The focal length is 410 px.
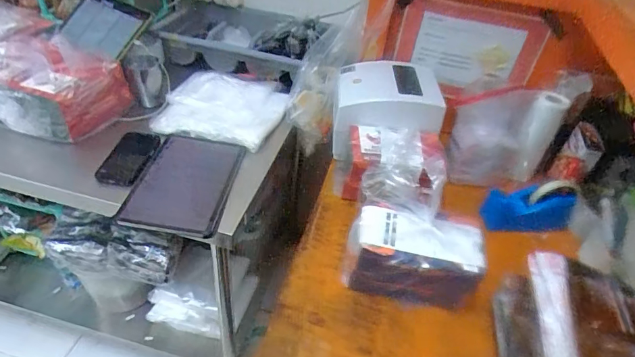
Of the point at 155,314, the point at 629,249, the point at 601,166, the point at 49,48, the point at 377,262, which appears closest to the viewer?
the point at 377,262

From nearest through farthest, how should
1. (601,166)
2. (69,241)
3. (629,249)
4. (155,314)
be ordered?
(629,249)
(601,166)
(69,241)
(155,314)

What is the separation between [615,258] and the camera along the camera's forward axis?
69.7 centimetres

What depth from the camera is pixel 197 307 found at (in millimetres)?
1259

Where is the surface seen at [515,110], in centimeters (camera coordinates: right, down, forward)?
(40.0, -13.7, 83.6)

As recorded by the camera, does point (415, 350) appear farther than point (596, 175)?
No

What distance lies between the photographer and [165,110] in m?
0.963

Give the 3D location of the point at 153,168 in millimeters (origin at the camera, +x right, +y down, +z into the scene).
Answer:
(-387, -23, 976)

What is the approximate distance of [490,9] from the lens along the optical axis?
3.935ft

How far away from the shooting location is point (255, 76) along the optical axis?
3.724 feet

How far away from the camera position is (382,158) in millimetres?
749

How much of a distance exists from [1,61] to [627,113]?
51.90 inches

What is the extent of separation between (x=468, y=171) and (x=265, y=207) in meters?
0.655

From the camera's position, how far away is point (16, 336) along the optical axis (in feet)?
4.768

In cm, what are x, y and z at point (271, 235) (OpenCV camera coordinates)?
(-15.4, 19.1, 137.9)

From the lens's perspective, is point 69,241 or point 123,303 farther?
point 123,303

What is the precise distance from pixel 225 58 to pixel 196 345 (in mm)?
877

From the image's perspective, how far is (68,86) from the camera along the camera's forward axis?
2.757 feet

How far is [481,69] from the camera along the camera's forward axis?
100.9 cm

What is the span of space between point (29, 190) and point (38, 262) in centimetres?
78.3

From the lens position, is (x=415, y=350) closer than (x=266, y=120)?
Yes

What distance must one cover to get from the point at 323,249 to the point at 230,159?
328 millimetres

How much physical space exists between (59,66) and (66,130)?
17.5 cm
